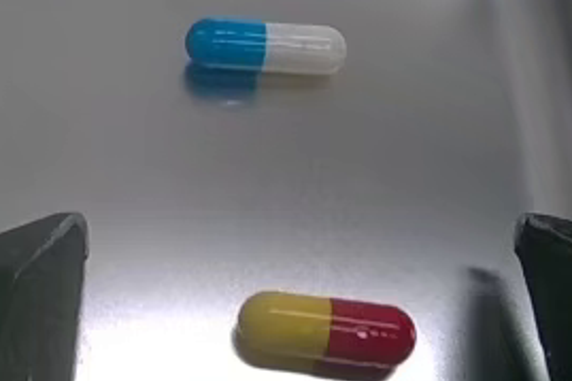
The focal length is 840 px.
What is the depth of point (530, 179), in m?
0.119
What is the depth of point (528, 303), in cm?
10.9
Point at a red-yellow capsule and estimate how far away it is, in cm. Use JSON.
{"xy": [277, 324], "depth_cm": 9.8}
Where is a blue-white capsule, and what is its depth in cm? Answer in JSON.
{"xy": [234, 43], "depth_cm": 11.9}
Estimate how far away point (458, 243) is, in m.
0.112
